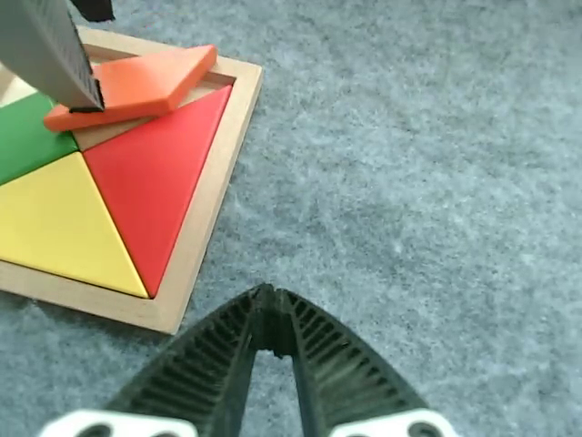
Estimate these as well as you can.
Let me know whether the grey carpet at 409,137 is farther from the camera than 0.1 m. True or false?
true
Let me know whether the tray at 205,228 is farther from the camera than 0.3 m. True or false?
false
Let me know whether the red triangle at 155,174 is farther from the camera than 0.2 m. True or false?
false
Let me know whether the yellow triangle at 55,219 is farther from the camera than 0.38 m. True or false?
false
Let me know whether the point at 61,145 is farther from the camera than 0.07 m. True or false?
true
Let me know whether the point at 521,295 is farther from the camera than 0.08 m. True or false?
true
